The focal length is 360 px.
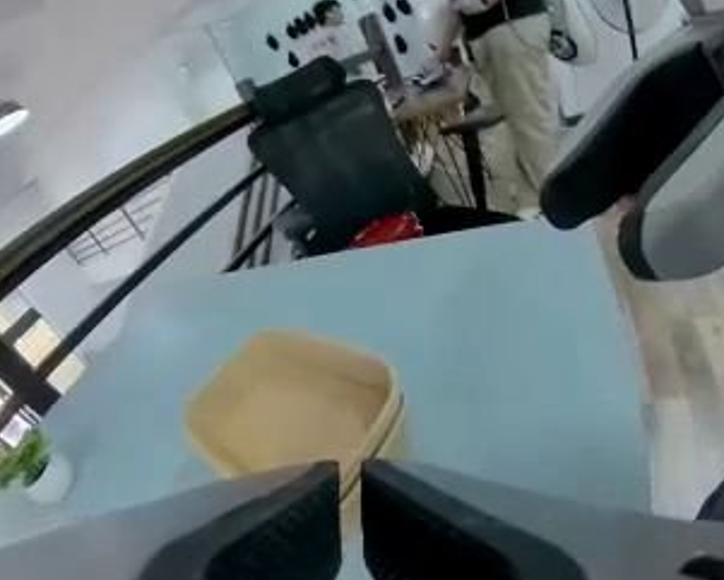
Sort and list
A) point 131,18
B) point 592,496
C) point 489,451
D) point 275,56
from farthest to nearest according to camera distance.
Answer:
point 275,56
point 131,18
point 489,451
point 592,496

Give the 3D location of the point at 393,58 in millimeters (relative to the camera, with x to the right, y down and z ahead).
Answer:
(270, -1900, 2678)

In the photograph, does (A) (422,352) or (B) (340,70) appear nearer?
(A) (422,352)

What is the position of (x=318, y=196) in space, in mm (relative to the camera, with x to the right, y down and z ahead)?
(-148, -324, 1216)

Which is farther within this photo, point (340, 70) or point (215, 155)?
point (215, 155)

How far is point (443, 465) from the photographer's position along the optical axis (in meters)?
0.230

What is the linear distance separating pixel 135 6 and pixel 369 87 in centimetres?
331.4

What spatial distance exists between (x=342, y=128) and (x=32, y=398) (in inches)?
46.81

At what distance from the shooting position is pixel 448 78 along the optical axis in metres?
1.584

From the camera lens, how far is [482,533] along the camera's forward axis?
0.062 meters

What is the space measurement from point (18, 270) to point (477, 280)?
0.798m

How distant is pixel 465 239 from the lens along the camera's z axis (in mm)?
434

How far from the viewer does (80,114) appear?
11.569 ft

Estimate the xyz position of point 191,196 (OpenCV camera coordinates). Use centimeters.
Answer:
(-134.9, -74.6, 264.6)

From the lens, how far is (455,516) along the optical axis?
7.0 centimetres

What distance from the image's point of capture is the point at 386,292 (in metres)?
0.411

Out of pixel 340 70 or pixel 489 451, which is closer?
pixel 489 451

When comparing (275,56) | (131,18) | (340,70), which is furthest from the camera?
(275,56)

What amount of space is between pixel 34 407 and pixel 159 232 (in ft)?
6.902

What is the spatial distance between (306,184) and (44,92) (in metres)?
4.805

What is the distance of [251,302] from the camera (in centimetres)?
52.1

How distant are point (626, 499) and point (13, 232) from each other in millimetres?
6757

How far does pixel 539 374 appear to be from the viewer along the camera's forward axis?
0.841ft
